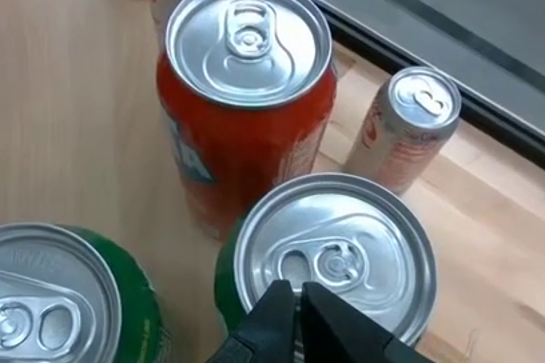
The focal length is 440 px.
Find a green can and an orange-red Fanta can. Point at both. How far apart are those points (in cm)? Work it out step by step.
Green can: pixel (28, 320), depth ≈ 10.6 cm
Orange-red Fanta can: pixel (245, 63), depth ≈ 13.8 cm
Difference in the image plane ≈ 9.1 cm
Depth difference = 13.8 − 10.6 = 3.2 cm
Distance = √(difference in the image plane² + depth difference²) = √(9.1² + 3.2²) = 9.6 cm
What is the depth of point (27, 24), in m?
0.289
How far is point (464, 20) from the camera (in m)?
1.653
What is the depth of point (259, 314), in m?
0.085
